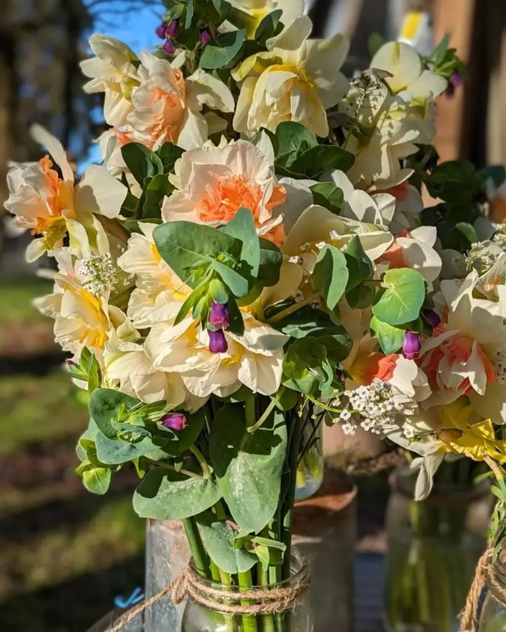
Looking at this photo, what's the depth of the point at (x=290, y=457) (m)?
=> 0.626 m
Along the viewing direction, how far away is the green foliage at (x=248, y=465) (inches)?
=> 23.6 in
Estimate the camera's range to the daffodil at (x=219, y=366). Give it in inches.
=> 21.3 in
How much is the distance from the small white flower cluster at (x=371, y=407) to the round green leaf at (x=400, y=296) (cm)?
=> 6.7 cm
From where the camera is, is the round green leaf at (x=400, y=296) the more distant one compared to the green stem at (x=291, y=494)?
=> no
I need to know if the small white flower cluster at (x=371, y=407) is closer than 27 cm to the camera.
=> no
